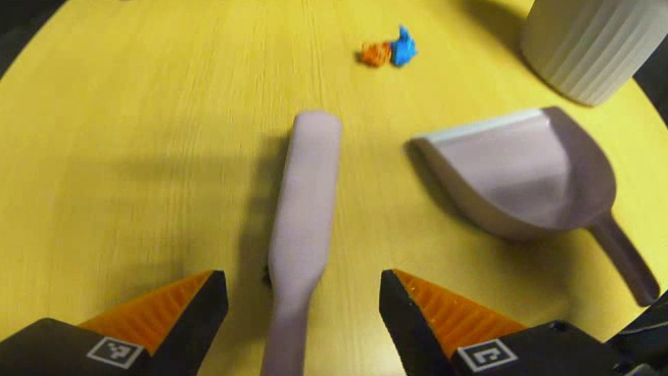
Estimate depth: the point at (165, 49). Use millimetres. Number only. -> 316
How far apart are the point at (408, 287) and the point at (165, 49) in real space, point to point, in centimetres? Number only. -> 37.3
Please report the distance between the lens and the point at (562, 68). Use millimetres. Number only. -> 340
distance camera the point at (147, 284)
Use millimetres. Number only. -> 207
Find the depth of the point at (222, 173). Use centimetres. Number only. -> 25.9
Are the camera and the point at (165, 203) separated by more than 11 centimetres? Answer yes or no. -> yes
